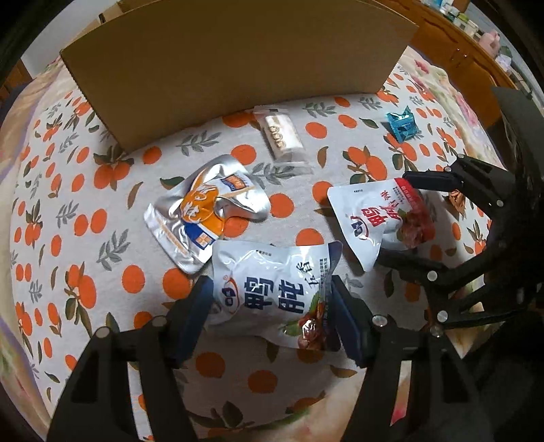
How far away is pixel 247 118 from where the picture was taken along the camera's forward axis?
0.173m

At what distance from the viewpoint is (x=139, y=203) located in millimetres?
140

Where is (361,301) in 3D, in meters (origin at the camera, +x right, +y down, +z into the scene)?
(0.043, 0.036, 0.088)

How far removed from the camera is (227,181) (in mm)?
141

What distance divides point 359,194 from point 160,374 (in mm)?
164

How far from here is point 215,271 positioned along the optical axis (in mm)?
116

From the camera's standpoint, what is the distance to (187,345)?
0.233 feet

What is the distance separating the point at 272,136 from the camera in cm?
15.4

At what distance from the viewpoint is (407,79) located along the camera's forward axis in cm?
24.8

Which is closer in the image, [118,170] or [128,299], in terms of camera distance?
[128,299]

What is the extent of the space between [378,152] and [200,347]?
0.227 m

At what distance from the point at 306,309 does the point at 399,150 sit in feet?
0.631

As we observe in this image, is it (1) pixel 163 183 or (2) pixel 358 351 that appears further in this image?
(1) pixel 163 183

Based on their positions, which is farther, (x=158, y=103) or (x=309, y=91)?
(x=309, y=91)

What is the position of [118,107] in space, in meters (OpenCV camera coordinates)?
(-0.109, -0.085, 0.103)

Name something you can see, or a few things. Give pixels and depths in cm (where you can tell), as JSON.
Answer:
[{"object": "large brown cardboard box", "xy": [238, 61], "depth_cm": 11.7}, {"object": "clear-wrapped white bar", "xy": [282, 136]}, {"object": "orange-print cloth", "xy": [85, 238]}]

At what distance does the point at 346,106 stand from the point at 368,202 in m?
0.124

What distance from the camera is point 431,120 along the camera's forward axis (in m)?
0.220
